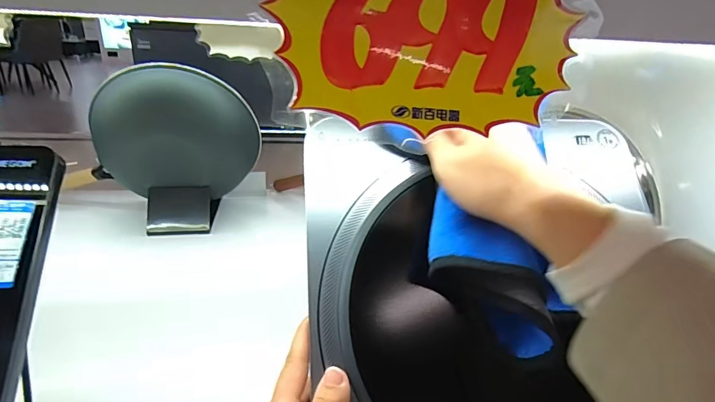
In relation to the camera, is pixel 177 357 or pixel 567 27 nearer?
pixel 567 27

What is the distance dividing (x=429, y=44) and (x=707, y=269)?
0.598 ft

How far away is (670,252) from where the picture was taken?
208 millimetres

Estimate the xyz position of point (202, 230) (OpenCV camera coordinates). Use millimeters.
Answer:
(-313, 59, 830)

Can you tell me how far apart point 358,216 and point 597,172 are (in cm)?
22.0

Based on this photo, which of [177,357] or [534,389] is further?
[177,357]

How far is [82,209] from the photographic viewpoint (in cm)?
75.3

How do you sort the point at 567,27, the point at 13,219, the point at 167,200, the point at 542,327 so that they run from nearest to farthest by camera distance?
the point at 567,27 → the point at 542,327 → the point at 13,219 → the point at 167,200

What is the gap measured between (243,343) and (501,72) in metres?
0.512

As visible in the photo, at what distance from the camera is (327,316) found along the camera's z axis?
11.76 inches

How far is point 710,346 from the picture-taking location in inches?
7.15

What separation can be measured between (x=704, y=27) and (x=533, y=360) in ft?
1.100

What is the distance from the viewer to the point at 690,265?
0.668 ft

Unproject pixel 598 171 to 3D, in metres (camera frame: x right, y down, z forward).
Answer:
(0.214, -0.027, 0.366)

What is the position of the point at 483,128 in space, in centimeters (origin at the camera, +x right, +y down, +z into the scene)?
(7.5, -4.4, 24.7)

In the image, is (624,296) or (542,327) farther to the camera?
(542,327)

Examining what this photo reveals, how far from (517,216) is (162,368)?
0.470 metres

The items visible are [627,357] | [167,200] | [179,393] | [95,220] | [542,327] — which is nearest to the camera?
[627,357]

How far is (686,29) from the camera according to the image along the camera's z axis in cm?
38.2

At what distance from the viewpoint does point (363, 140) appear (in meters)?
0.351

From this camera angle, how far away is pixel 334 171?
0.339 m

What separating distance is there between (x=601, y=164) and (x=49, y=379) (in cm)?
56.6

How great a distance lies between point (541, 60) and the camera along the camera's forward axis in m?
0.248
